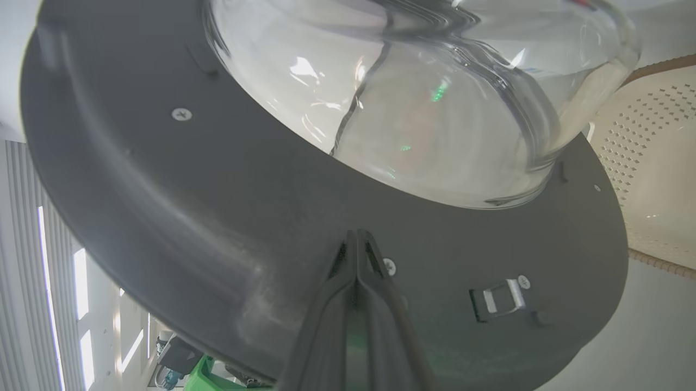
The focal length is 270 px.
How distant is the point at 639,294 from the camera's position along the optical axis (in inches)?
16.10

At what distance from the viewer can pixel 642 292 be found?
407 millimetres
